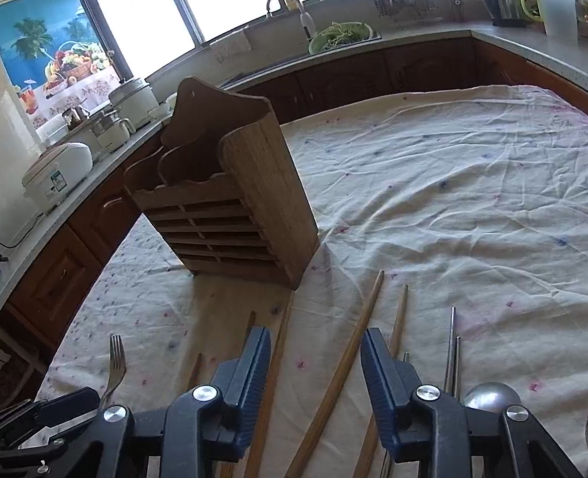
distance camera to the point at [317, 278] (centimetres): 26.2
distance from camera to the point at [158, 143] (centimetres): 135.0
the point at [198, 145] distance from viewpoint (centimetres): 25.1
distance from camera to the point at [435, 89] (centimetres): 102.0
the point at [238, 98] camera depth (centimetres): 22.7
